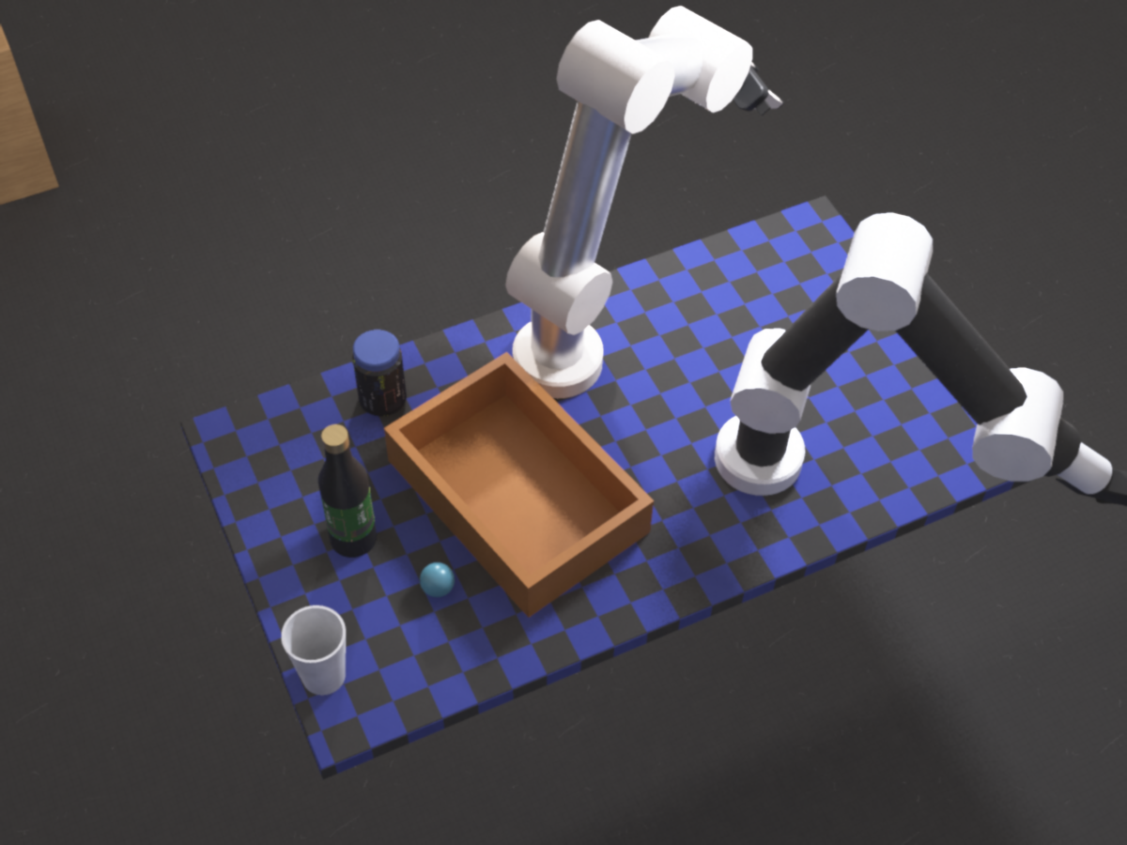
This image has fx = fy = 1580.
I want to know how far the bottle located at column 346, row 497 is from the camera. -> That's 1.89 metres.
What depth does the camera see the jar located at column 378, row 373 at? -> Roughly 2.05 metres from the viewpoint.
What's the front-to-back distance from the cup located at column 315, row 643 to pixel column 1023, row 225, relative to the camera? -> About 1.32 metres.
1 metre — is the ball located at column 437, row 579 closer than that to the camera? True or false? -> false
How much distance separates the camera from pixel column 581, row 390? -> About 2.15 metres.
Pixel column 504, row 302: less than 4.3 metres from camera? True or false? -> true
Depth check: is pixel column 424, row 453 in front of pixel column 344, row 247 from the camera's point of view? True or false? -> true
